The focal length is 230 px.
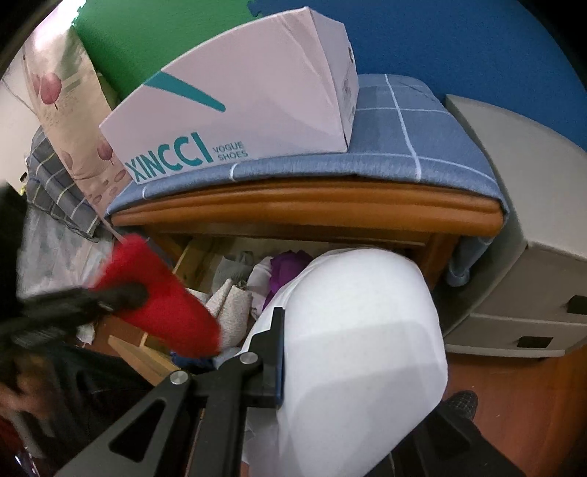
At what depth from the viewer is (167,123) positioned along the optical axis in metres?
0.18

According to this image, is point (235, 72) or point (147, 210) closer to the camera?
point (235, 72)

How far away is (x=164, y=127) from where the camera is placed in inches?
7.51

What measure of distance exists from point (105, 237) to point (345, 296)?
1.34 metres

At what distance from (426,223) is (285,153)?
131 millimetres

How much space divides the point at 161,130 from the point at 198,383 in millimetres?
250

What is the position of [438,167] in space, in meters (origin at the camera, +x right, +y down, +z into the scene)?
(0.101, -0.059, 0.122)

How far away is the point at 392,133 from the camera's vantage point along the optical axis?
17.7 cm

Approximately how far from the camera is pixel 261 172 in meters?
0.16

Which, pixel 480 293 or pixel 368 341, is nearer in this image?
pixel 368 341

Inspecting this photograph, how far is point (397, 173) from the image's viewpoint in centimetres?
13.0

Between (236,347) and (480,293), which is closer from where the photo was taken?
(480,293)

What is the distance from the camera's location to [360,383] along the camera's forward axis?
0.219 feet

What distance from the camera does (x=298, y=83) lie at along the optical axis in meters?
0.13

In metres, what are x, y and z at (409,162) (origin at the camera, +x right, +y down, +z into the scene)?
(0.081, -0.061, 0.129)

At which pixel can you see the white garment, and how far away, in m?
(359, 330), 0.082 m

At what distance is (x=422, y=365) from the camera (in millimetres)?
68

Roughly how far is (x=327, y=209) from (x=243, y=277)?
26.9 cm

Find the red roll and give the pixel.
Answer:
(161, 301)
